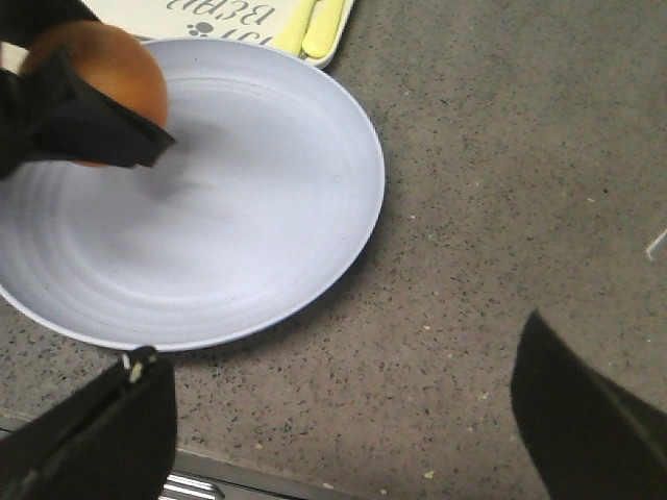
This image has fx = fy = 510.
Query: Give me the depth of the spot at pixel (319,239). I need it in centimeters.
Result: 29.6
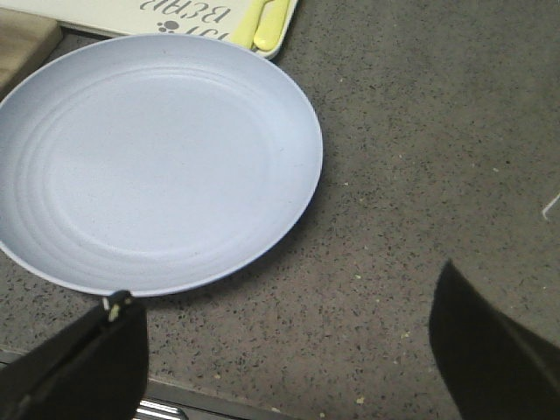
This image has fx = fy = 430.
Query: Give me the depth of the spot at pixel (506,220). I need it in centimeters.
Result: 30.7
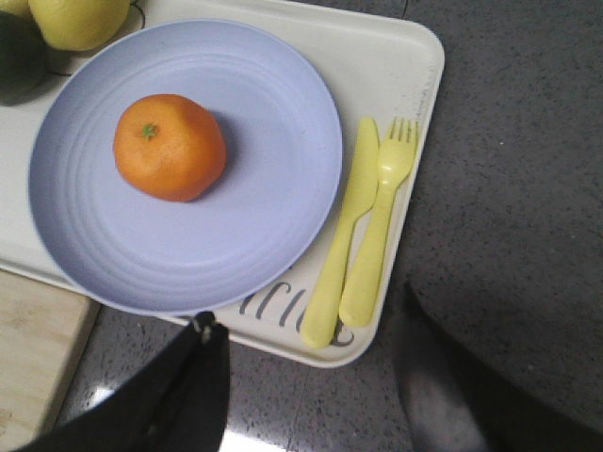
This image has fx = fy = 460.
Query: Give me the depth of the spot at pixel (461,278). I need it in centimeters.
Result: 31.0
